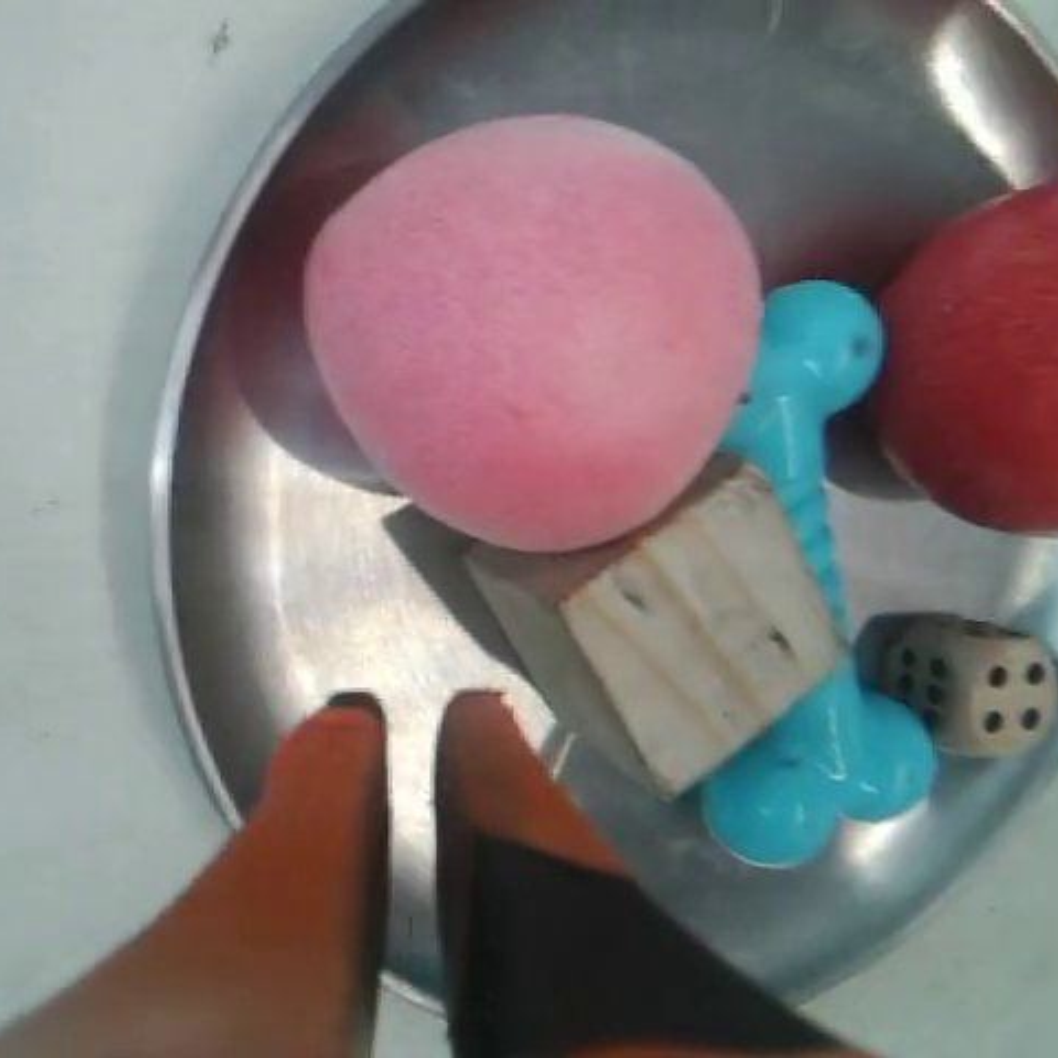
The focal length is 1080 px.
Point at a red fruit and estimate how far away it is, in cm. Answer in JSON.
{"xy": [997, 391], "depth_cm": 23.6}
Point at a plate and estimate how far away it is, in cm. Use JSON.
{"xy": [849, 122], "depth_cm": 26.9}
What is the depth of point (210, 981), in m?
0.066
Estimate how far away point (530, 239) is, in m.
0.177
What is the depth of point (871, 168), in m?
0.273
